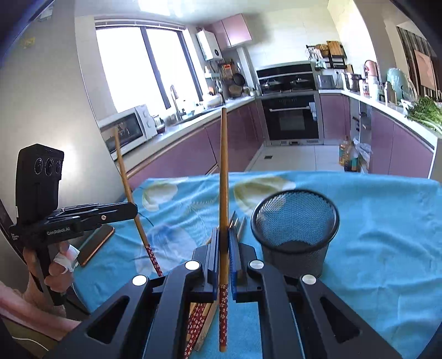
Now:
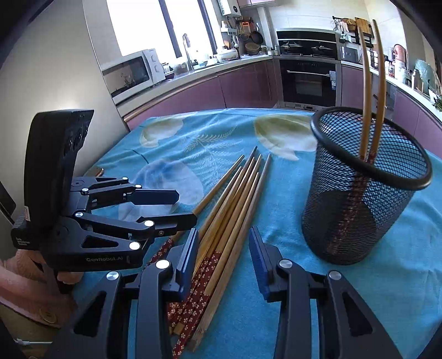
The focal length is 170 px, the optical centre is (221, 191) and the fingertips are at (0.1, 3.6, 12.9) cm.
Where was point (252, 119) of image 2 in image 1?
[232, 185]
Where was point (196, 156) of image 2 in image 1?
[191, 222]
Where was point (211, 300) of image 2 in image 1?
[207, 318]
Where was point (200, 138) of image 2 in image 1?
[193, 205]
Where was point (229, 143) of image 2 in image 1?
[215, 209]
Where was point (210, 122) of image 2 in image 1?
[199, 189]
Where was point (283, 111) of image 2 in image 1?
[257, 173]
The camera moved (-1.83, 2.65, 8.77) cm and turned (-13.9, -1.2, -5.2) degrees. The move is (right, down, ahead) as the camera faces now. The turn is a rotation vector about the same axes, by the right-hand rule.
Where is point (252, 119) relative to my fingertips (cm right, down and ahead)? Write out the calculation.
In image 1: (232, 185)
Lens distortion: too large to triangulate
Depth ≈ 28.6 cm
Right of the camera ≈ 5.6 cm
Down from the camera ≈ -13.1 cm
From the fingertips = (right, down, depth) − fingertips = (5.6, -13.1, 28.6) − (0.1, 3.6, 12.9) = (5.5, -16.7, 15.7) cm
Between the fingers? no
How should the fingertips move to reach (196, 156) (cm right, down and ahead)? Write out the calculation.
In image 1: (191, 222)
Lens distortion: small
Without the rotation = (191, 222) rotated by (13.9, 1.2, 5.2) degrees = (194, 178)
Parallax in y = 178 − 156 = 22 px
Pixels from centre = 178 − 191 = -13 px
Depth = (focal length × move down − pixels from centre × move ahead) / parallax = (170 × 2.65 − (-13) × 8.77) / 22 = (450.5 − (-114.01)) / 22 = 564.51 / 22 = 25.7 cm
Right of the camera = (x − centre x) × depth / focal length = (196 − 221) × 25.7 / 170 = -3.8 cm
Down from the camera = (y − centre y) × depth / focal length = (156 − 191) × 25.7 / 170 = -5.3 cm
From the fingertips = (right, down, depth) − fingertips = (-3.8, -5.3, 25.7) − (0.1, 3.6, 12.9) = (-3.9, -8.9, 12.8) cm
Between the fingers? no
